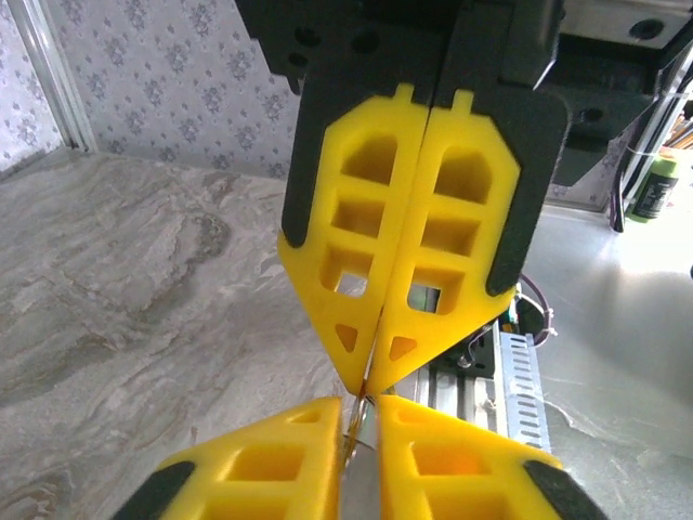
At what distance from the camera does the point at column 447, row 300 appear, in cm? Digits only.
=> 9.2
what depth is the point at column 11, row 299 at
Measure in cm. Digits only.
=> 49.9
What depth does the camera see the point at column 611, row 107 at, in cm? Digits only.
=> 10.6
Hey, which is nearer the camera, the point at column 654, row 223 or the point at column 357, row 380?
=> point at column 357, row 380
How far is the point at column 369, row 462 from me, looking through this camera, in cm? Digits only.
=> 37.7
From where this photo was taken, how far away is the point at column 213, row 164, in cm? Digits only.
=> 85.2
